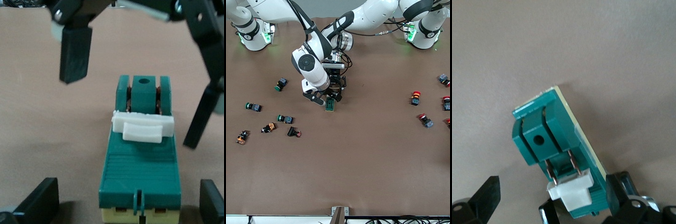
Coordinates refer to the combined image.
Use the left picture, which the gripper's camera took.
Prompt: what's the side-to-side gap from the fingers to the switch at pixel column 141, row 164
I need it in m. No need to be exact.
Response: 0.01 m to the right

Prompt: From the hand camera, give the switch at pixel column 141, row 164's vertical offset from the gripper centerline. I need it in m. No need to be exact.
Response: 0.03 m up

